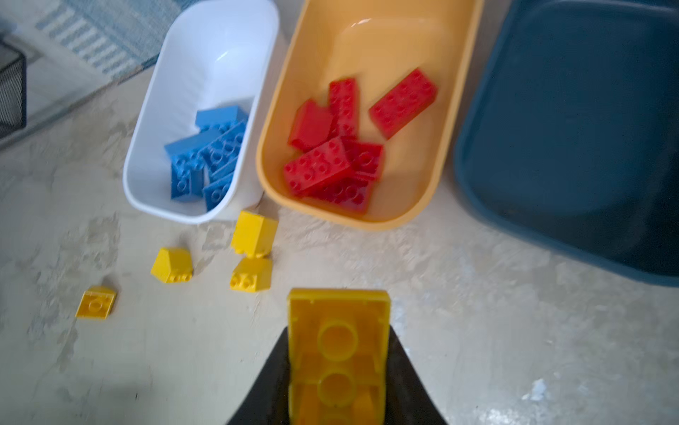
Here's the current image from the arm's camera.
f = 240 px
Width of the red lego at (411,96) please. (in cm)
3.5cm

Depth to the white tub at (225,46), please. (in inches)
13.1in

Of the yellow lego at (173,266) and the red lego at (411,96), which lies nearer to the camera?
The red lego

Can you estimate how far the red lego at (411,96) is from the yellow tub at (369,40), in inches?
4.0in

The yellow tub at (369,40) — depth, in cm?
28.3cm

